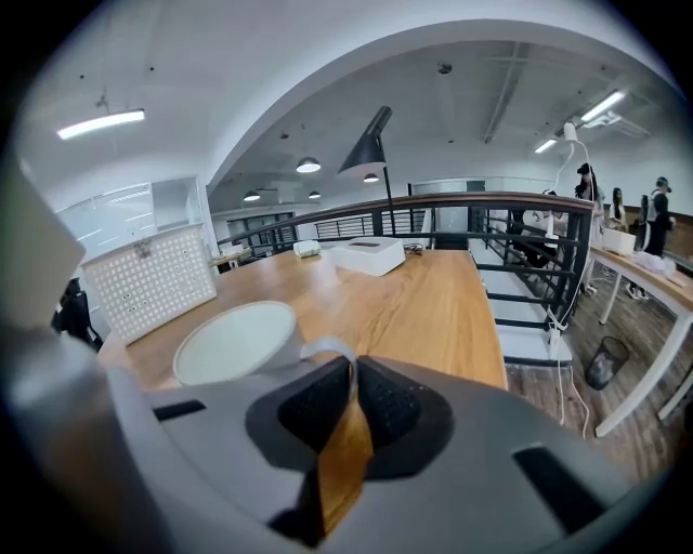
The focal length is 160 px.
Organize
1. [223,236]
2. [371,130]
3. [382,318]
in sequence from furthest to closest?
[223,236] > [371,130] > [382,318]

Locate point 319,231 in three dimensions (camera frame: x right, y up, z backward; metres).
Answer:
(-1.626, 2.149, -7.669)

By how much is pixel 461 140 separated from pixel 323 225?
21.502 feet

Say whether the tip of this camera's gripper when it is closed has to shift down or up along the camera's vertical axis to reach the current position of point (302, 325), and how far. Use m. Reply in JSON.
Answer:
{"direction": "down", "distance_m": 0.024}

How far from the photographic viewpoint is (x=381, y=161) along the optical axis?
38.1 centimetres

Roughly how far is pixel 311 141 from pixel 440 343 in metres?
5.303

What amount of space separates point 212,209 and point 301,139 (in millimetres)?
3557

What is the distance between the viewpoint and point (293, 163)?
4.728 metres

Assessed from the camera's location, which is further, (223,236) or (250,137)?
(223,236)

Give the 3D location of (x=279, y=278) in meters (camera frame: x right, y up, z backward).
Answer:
(-0.226, -0.011, -0.474)

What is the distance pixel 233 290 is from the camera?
42.7cm

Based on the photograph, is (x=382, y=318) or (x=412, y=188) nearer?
(x=382, y=318)

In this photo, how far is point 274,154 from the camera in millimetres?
3822

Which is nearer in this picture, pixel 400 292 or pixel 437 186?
pixel 400 292

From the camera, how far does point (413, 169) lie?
539.4 cm

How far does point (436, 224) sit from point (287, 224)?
6.394 metres

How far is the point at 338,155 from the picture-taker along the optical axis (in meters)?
4.772

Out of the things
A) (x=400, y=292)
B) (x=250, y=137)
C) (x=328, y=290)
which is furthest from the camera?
(x=250, y=137)

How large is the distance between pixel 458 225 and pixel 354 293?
7.161 meters

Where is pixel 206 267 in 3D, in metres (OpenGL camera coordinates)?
(-0.404, 0.020, -0.358)

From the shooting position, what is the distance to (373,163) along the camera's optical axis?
15.08 inches

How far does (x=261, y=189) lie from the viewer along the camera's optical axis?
475.4 centimetres

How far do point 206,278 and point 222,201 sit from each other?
604.7cm

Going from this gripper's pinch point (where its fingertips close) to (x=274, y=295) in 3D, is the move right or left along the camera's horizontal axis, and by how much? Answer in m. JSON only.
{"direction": "left", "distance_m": 0.176}

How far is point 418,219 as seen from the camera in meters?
6.483

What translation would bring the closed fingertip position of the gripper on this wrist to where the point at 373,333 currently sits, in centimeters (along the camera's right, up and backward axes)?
(3.2, -2.3, -9.7)

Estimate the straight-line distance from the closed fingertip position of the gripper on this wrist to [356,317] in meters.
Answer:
0.137
